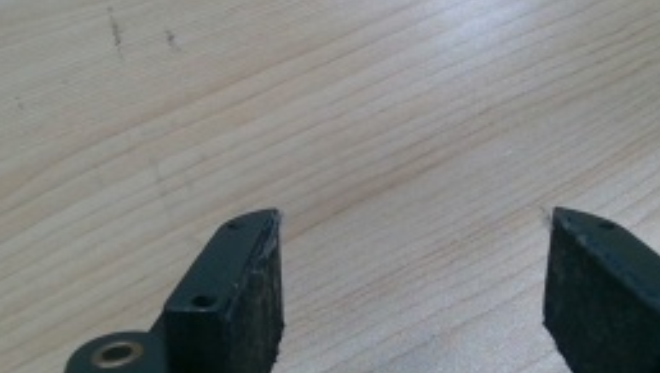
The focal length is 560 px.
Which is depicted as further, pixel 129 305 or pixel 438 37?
pixel 438 37

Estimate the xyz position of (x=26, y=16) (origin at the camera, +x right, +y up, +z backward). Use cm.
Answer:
(-13.8, 7.7, -26.4)

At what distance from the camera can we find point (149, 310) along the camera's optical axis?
16.1 cm

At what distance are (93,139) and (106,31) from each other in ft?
0.210

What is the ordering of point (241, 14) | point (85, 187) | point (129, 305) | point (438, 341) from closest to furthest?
point (438, 341)
point (129, 305)
point (85, 187)
point (241, 14)

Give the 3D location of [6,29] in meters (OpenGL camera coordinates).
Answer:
(-0.145, 0.070, -0.260)

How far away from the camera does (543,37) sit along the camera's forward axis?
203 millimetres

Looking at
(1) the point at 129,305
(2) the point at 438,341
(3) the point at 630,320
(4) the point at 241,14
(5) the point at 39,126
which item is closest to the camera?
(3) the point at 630,320

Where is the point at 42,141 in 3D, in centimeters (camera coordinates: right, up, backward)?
(-10.6, 1.6, -21.1)

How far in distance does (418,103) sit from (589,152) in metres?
0.058

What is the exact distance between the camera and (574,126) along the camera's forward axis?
17.6cm

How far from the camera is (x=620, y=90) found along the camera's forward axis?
18.2cm

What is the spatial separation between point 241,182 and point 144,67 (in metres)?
0.078

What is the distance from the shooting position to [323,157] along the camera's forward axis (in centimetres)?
18.5

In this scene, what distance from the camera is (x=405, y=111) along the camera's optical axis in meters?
0.192

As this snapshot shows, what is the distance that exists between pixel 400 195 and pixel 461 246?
0.026 m

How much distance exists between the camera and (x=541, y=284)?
146mm

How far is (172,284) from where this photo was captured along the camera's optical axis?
16.5cm

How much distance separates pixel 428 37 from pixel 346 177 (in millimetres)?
72

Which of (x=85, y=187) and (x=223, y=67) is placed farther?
(x=223, y=67)

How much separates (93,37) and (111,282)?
4.95 inches

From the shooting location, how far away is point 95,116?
215 millimetres

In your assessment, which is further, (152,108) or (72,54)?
(72,54)
